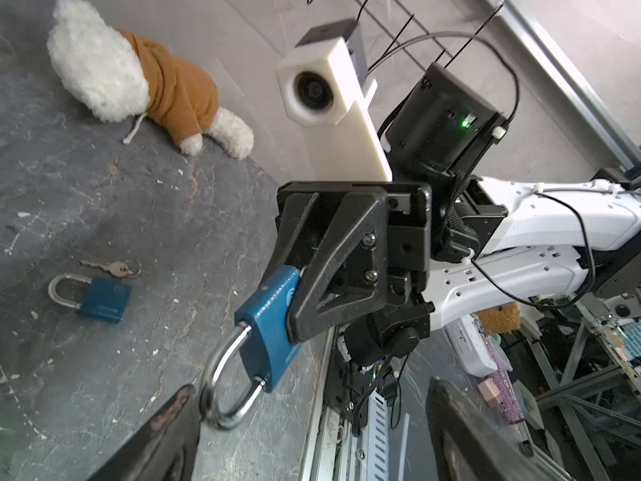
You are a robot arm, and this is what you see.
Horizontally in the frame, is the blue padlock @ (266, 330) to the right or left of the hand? left
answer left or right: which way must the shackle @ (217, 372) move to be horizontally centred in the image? right
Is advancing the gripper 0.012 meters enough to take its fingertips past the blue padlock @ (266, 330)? nope
